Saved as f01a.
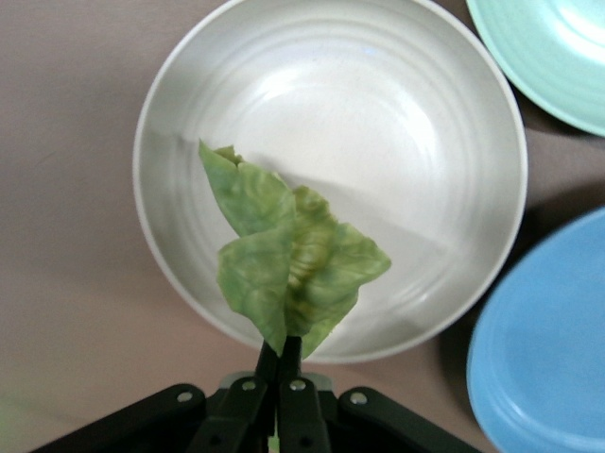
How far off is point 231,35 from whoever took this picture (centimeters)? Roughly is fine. Somewhere near 17 centimeters.
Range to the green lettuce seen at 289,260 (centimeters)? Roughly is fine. Looks like 14 centimeters.
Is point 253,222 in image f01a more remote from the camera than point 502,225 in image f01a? no
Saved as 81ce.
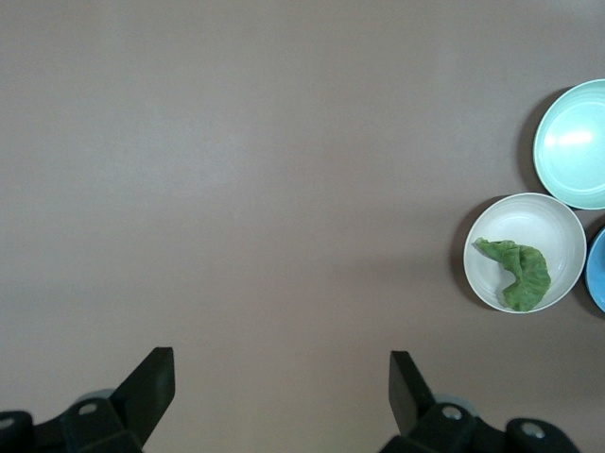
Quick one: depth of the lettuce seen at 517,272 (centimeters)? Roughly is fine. About 59 centimeters.
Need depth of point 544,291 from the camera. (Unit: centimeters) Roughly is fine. Around 60 centimeters.
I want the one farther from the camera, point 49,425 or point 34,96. Point 34,96 is further away.
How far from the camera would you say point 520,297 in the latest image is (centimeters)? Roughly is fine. 59 centimeters, roughly.
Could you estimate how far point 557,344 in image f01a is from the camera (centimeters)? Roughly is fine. It's about 21 centimeters away.
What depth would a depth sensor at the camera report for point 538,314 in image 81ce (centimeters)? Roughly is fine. I'd estimate 62 centimeters.
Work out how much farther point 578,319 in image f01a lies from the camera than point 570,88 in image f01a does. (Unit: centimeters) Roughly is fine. Around 4 centimeters, I think.
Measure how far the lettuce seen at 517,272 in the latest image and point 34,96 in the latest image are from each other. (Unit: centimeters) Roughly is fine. It comes to 82 centimeters.
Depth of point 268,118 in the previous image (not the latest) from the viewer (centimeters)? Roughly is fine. Estimated at 20 centimeters.
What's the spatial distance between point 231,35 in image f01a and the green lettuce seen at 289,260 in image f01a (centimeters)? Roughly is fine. About 11 centimeters apart.
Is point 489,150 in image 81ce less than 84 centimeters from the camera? yes
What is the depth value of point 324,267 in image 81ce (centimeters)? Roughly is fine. Looks like 61 centimeters.
